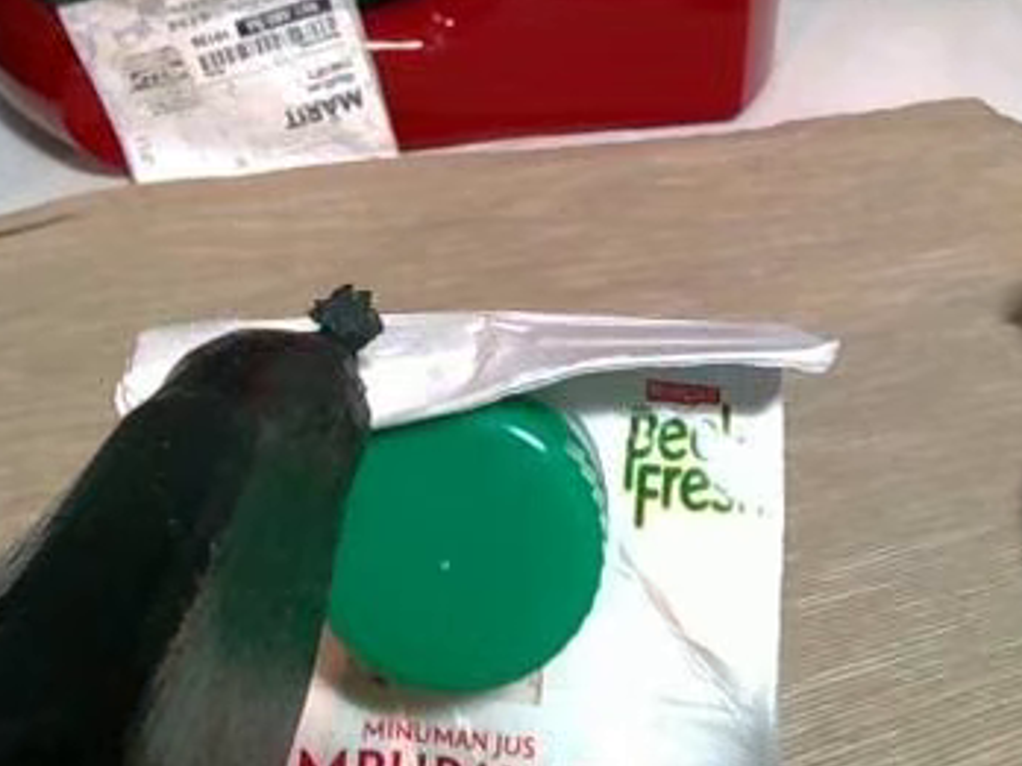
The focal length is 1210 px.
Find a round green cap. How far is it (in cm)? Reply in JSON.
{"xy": [465, 541], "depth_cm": 11.4}
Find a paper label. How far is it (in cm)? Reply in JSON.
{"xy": [236, 63], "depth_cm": 33.4}
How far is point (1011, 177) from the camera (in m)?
0.365
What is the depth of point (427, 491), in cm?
11.4
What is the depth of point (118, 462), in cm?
7.4
